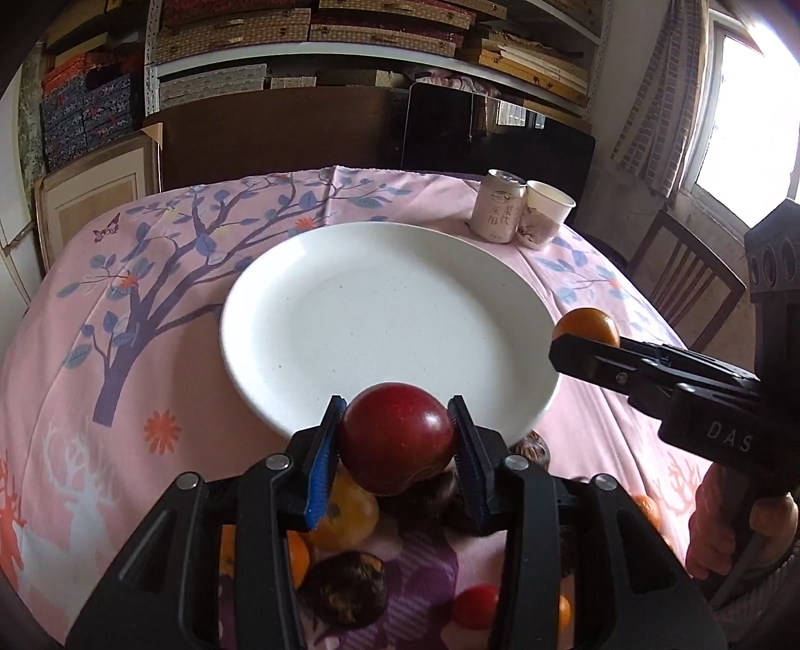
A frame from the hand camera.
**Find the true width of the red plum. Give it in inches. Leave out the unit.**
1.5

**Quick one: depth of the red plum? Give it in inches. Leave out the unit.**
3.4

